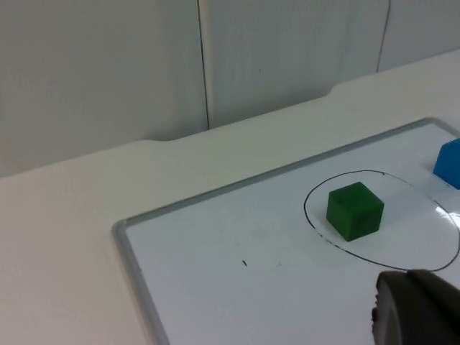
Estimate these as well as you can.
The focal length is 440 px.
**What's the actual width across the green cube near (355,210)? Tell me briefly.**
In reality, the green cube near (355,210) is 0.072 m wide.

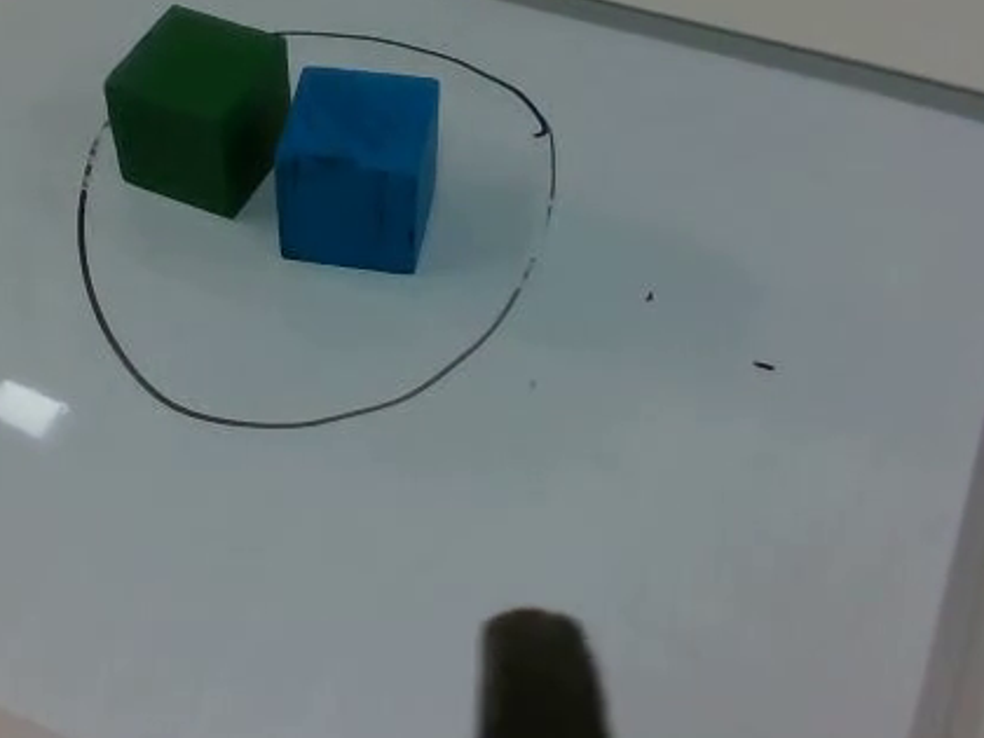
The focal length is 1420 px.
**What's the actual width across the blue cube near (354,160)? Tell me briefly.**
In reality, the blue cube near (354,160) is 0.053 m wide.

